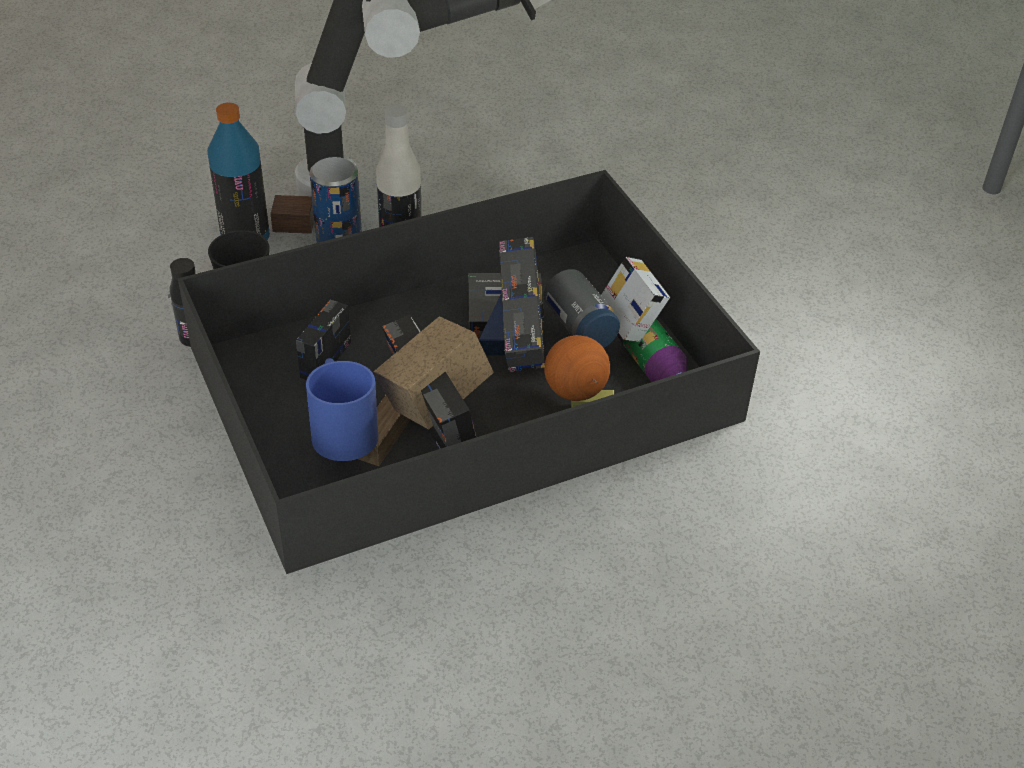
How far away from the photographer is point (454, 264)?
72.77 inches

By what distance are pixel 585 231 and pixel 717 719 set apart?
78.3cm

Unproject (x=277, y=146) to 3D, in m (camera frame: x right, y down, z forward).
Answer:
(-0.364, -0.368, 2.085)

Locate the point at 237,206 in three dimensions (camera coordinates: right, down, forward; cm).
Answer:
(-37.7, -24.4, 184.8)

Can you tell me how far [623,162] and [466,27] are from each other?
18.49 inches

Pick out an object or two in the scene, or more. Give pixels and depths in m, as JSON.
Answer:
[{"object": "block", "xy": [292, 214], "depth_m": 1.908}]

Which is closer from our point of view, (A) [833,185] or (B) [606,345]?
(B) [606,345]

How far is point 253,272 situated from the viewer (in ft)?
5.604

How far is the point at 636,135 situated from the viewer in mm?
2132

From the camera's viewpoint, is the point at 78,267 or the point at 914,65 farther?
the point at 914,65

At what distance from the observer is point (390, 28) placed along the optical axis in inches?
67.56

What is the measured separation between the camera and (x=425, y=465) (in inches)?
58.14

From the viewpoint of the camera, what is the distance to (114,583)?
1483 mm

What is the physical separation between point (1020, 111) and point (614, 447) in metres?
0.842

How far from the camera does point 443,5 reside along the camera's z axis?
5.710ft

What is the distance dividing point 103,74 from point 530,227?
2.747 ft

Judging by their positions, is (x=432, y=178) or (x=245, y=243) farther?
(x=432, y=178)

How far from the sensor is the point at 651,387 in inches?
61.36
